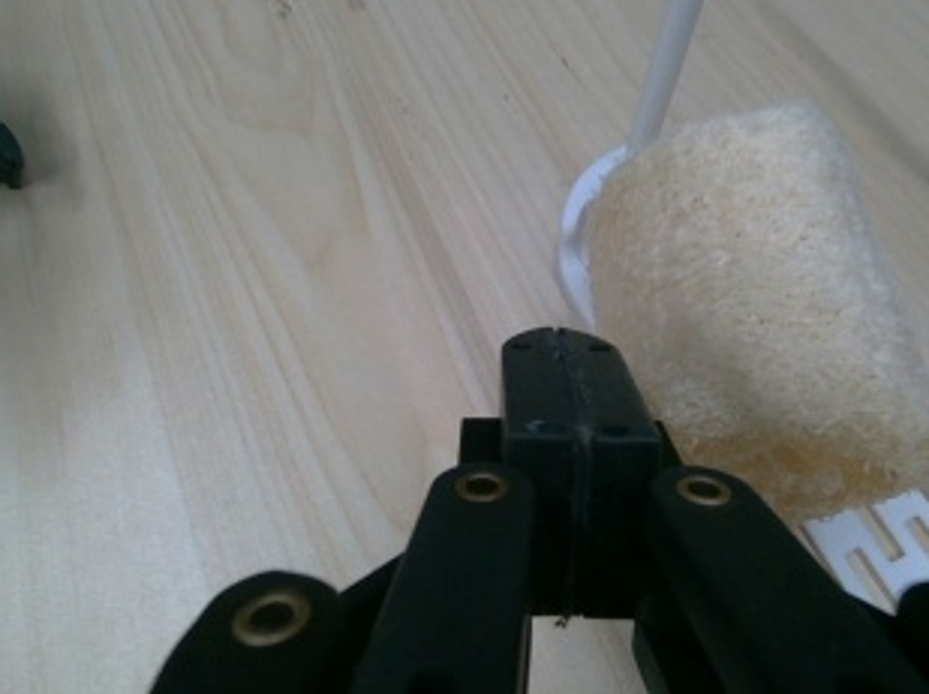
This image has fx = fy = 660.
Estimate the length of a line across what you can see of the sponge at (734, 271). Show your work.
Real size ≈ 8.0 cm
Endpoints: (679, 129), (826, 510)
Size in pixels = √((826 − 679)² + (510 − 129)²) = 408 px
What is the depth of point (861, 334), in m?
0.110
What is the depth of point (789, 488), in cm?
11.6
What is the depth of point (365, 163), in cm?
21.0
